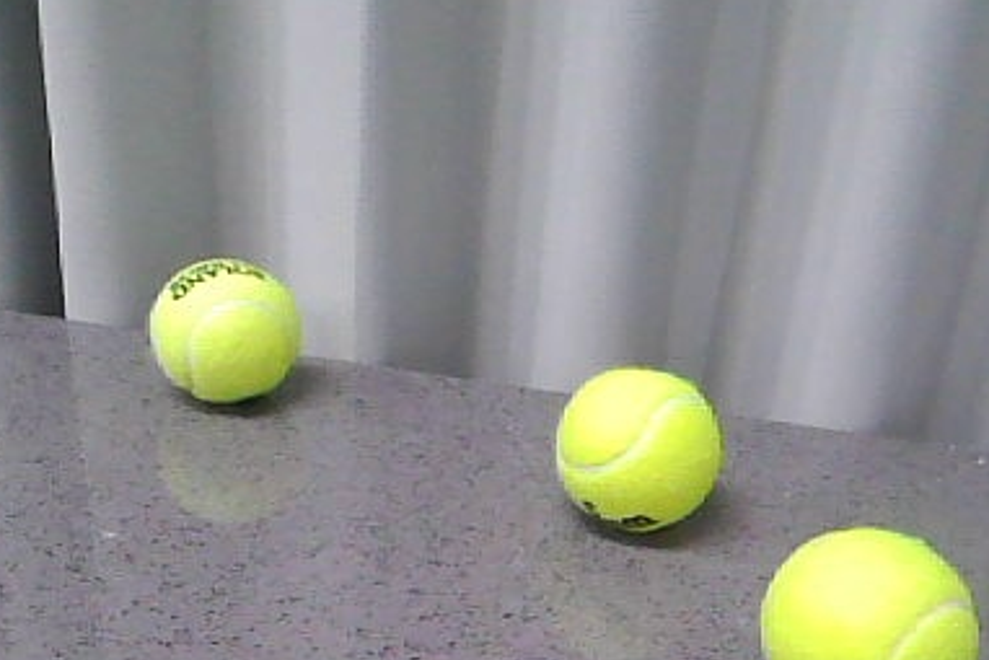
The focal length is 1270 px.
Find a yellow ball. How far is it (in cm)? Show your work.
Position in the image: (868, 614)
Endpoints: (762, 632), (977, 632)
Apparent size = 977 - 762 = 215 px
Real size ≈ 6.5 cm
Distance from the camera = focal length · real size / apparent size = 1270 · 6.5 / 215 = 38.4 cm
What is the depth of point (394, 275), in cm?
65.2
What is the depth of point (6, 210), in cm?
68.4
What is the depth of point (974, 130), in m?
0.58
